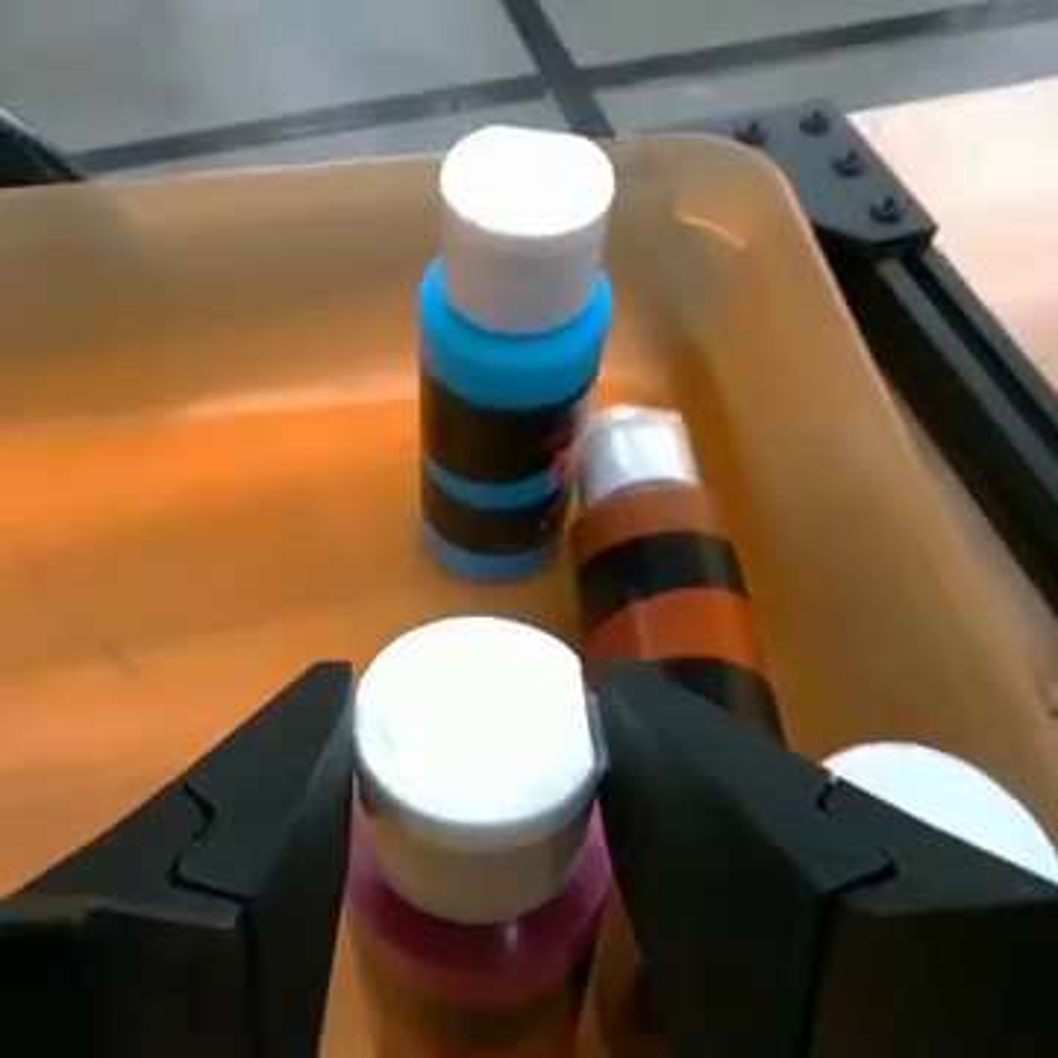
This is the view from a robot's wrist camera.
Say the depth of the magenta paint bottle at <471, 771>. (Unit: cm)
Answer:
around 9 centimeters
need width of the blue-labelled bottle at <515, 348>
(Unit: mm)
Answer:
around 31 millimeters
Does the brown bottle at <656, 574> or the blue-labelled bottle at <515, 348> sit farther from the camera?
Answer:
the brown bottle
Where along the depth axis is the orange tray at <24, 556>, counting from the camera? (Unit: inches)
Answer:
around 9 inches
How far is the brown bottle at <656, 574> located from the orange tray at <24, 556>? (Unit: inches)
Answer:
around 6 inches
